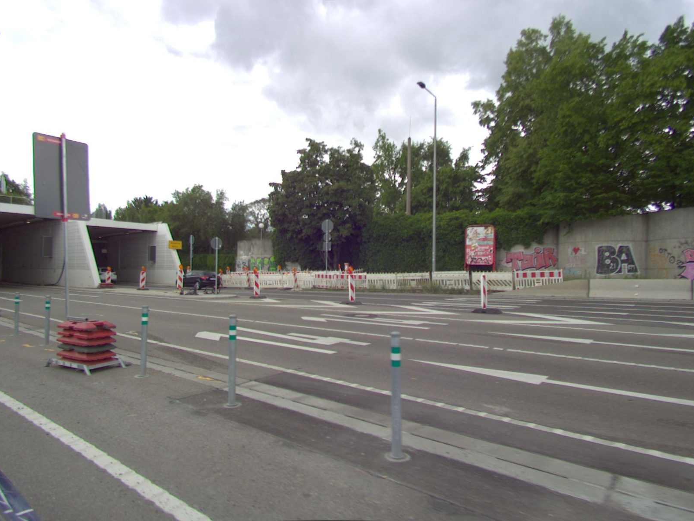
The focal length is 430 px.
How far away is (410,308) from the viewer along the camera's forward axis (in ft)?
52.4

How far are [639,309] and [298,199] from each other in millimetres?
23372

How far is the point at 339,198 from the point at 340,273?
19.1 feet

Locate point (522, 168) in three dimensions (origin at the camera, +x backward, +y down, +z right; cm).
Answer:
(-3247, -665, 1295)

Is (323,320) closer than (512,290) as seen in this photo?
Yes

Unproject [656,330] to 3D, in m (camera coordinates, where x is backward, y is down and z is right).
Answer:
(-9.82, 1.50, 6.85)

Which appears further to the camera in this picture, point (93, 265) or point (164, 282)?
point (164, 282)

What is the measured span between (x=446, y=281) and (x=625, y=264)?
395 inches

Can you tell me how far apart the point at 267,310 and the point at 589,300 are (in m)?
13.5

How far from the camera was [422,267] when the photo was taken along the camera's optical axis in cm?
3318

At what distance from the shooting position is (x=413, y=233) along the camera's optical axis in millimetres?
32614

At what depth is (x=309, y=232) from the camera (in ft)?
111

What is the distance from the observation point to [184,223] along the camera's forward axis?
56.7 metres

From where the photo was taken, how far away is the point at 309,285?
99.5ft

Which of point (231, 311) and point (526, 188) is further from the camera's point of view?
point (526, 188)

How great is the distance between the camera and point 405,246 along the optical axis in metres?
33.0

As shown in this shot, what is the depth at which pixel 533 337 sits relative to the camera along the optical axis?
29.1ft

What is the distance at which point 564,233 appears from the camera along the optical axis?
27250mm

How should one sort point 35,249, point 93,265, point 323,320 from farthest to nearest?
point 35,249, point 93,265, point 323,320

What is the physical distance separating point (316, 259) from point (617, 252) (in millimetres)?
21867

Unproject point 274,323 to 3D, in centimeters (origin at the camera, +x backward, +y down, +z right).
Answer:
(-1156, 163, -195)

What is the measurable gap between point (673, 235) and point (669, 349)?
1918 centimetres

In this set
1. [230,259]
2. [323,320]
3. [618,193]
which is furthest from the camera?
[230,259]
